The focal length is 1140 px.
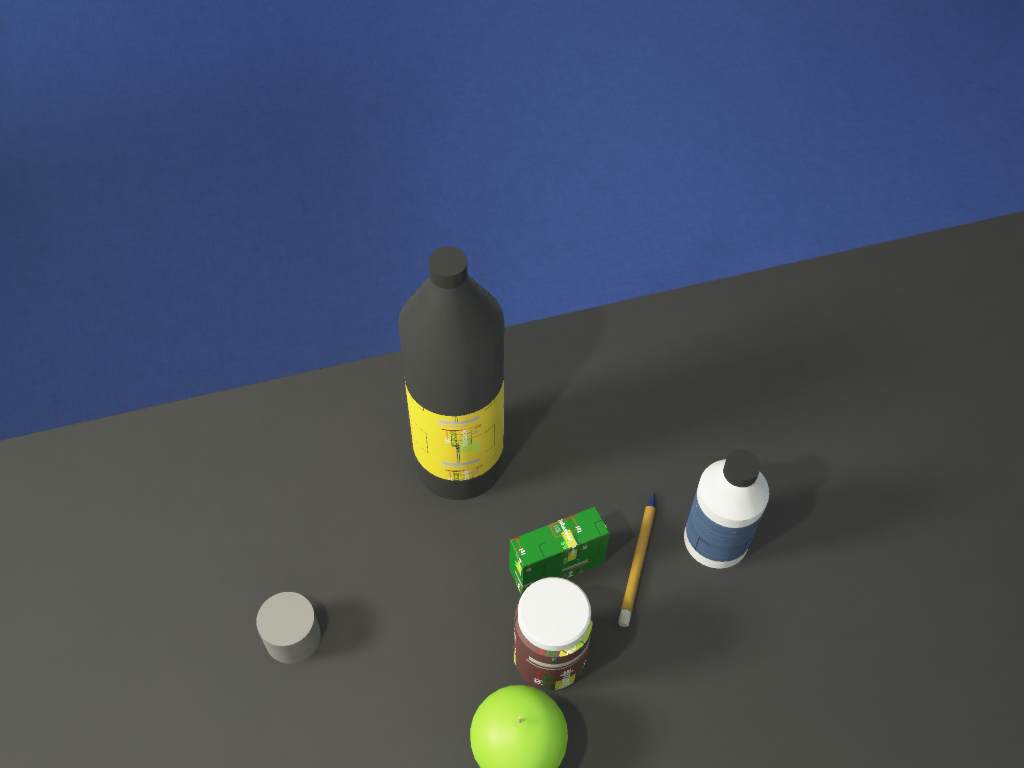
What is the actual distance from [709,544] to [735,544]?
0.078ft

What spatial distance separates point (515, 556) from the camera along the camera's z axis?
1.021m

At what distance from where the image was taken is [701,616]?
3.441ft

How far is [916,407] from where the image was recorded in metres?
1.178

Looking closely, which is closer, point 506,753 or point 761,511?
point 506,753

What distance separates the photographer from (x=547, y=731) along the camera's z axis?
920 mm

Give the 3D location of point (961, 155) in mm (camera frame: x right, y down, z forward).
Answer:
(942, -479, 2384)

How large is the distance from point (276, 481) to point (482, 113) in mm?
1490

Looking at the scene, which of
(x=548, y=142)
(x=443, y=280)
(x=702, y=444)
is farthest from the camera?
(x=548, y=142)

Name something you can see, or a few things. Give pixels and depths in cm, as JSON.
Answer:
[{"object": "pen", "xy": [637, 563], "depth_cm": 106.7}, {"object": "cylinder", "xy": [288, 627], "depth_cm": 99.3}]

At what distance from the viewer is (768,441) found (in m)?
1.153

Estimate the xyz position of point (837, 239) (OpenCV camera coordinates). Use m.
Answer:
(0.645, -0.286, 2.253)

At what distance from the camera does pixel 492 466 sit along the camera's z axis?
1.088 meters

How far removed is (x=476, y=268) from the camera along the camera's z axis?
7.228 ft

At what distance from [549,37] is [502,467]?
1.690m

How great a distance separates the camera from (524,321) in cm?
213.3

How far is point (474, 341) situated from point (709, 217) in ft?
4.799

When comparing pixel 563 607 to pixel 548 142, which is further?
pixel 548 142
